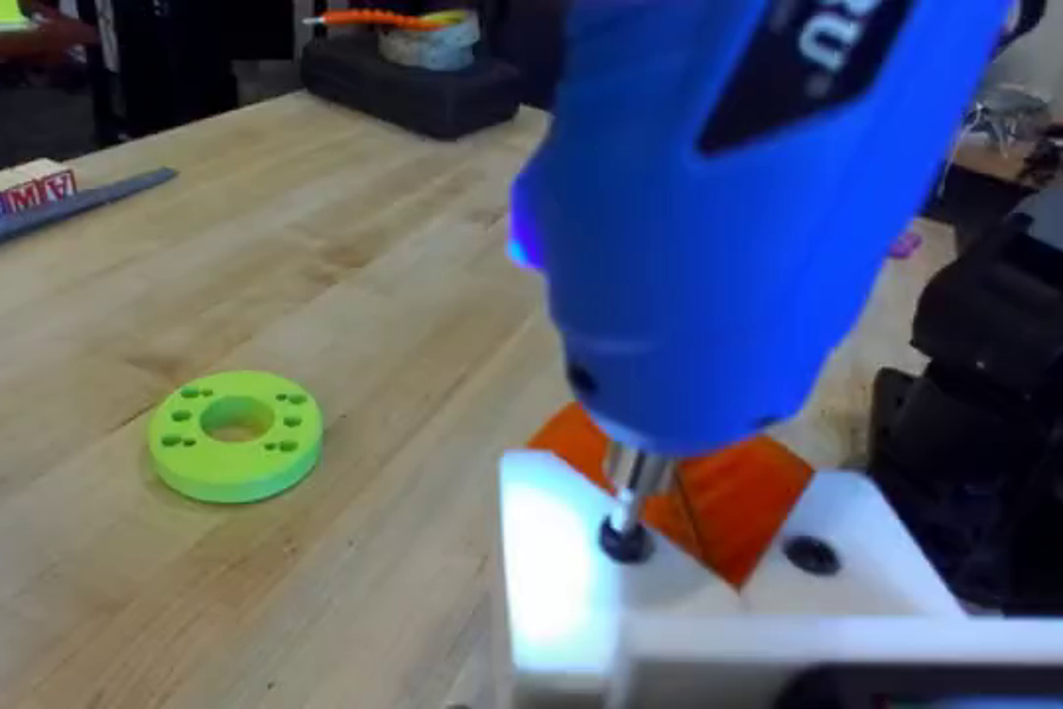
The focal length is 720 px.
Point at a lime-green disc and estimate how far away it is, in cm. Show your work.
Pixel: (239, 422)
Endpoints: (148, 436), (321, 436)
Size in pixels = 321 - 148 = 173 px
Actual size ≈ 8.7 cm
Depth = focal length × actual size / size in pixels = 720 × 8.7 / 173 = 36.2 cm
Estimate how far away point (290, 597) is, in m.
0.32
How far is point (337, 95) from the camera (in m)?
0.87
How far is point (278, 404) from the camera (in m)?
0.40
